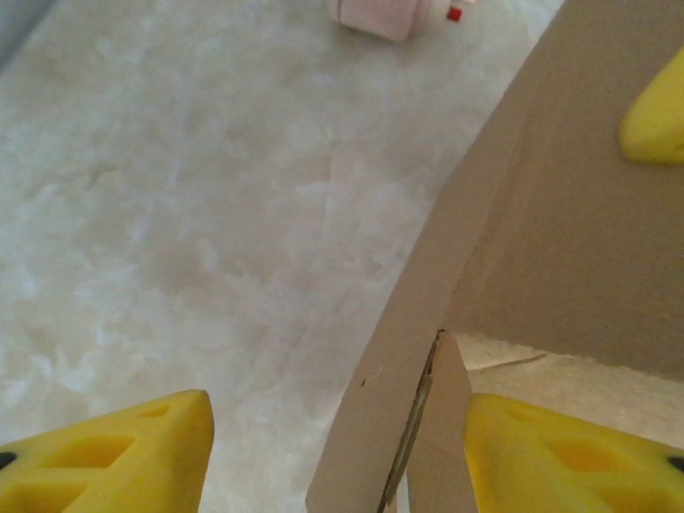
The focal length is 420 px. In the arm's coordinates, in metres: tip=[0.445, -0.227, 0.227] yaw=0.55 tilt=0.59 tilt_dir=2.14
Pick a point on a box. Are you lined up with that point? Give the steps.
Box: pixel (549, 248)
Going straight down, the gripper lands at: (341, 348)
Offset right in the image ≈ 0.046 m
Offset up in the image ≈ 0.036 m
Image right, in the arm's axes = (cos(yaw), sin(yaw)) = (cos(0.55), sin(0.55)) = (0.853, 0.523)
Image up, in the arm's axes = (-sin(yaw), cos(yaw)) = (-0.523, 0.853)
Move = offset right × image right + offset up × image up = 0.046 × (0.853, 0.523) + 0.036 × (-0.523, 0.853) = (0.020, 0.055) m
Goal = tip + move = (0.445, -0.227) + (0.020, 0.055) = (0.465, -0.172) m
Distance to move = √(0.020² + 0.055²) = 0.059 m
Lined up (within 0.02 m)? 0.059 ≥ 0.02, so no
